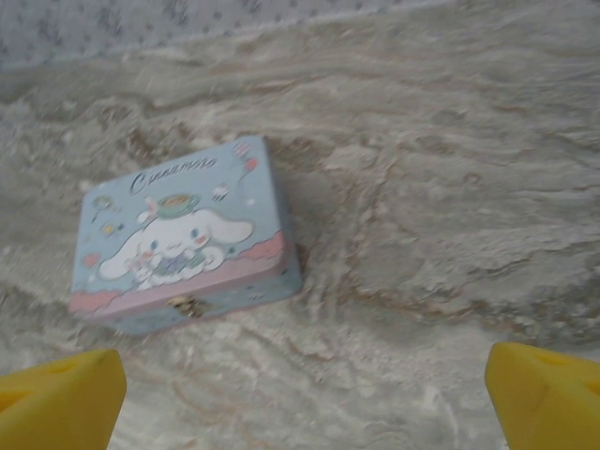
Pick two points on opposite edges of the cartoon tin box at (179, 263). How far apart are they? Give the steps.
Physical size ≈ 13.8 cm
Edge pixels: (155, 167), (194, 320)
Size in pixels = √((194 − 155)² + (320 − 167)²) = 158 px
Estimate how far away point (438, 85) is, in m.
0.398
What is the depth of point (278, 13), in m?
0.520
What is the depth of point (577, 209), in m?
0.301
